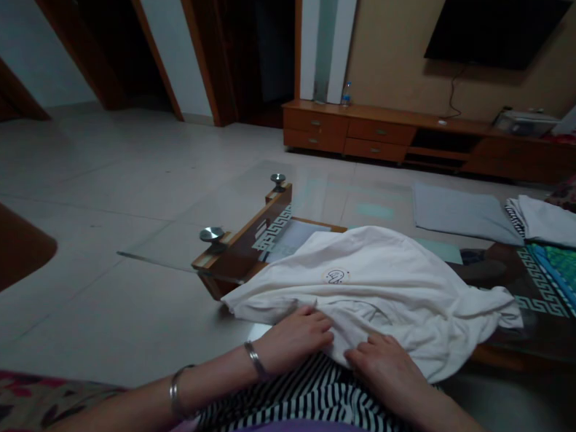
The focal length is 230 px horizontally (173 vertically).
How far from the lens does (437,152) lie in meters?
1.620

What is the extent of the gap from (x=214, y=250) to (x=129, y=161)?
178.4cm

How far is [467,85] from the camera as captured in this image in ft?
4.748

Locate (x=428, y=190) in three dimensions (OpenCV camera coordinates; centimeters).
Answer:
(50.0, -12.1, 72.4)

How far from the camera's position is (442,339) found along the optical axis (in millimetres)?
333

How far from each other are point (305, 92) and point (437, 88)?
3.549 ft

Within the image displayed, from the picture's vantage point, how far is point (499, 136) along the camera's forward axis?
1438 millimetres

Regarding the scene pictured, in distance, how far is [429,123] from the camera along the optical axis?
1561 millimetres

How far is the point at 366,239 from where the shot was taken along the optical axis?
1.520 feet

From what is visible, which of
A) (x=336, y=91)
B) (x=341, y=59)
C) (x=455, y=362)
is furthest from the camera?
(x=336, y=91)

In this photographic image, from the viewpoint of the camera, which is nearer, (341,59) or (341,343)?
(341,343)

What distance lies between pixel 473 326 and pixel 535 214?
0.542 metres

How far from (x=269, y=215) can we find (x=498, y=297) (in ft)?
2.370

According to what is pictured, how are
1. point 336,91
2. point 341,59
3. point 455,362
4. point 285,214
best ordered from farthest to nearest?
point 336,91 → point 341,59 → point 285,214 → point 455,362

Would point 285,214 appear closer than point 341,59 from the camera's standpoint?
Yes

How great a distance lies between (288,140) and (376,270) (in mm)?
1760

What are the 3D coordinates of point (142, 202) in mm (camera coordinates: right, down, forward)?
(-785, -106, 1471)

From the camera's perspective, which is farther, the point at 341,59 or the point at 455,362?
the point at 341,59

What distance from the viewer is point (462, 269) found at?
0.722 metres

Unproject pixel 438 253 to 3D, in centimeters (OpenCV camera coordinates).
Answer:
(39.3, 13.1, 53.2)

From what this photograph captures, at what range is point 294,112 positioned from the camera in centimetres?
170.8

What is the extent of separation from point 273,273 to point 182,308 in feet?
1.796

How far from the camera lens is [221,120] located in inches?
101.87
